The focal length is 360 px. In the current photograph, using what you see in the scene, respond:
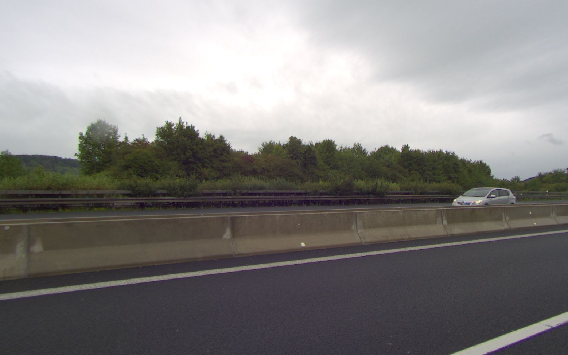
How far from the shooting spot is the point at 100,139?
163ft

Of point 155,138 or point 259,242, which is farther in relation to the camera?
point 155,138

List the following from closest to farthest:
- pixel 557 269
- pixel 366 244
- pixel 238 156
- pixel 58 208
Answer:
1. pixel 557 269
2. pixel 366 244
3. pixel 58 208
4. pixel 238 156

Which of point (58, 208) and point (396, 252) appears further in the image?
point (58, 208)

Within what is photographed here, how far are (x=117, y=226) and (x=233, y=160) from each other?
46.7 meters

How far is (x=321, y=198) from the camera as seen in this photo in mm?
28915

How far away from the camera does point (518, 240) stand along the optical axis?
386 inches

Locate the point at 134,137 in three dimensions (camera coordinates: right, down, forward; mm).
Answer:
(-21143, -5501, 50400)

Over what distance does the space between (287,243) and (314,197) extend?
20.4 meters

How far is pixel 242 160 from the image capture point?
53.4m

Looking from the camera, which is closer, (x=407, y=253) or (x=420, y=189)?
(x=407, y=253)

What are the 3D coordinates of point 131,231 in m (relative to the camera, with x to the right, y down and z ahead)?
(-2.77, 0.94, 6.46)

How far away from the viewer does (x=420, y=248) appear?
828cm

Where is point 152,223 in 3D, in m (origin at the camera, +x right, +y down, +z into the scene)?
(-2.46, 0.83, 6.66)

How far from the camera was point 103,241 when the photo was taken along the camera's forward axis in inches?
245

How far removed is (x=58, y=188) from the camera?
18971 millimetres

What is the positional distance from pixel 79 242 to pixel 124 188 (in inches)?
627

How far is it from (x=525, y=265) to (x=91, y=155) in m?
51.2

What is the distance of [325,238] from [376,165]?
64138mm

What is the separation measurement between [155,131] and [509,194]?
41735 mm

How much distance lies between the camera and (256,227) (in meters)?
7.80

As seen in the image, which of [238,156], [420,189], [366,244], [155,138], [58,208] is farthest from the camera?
[155,138]

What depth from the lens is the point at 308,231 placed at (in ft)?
27.8
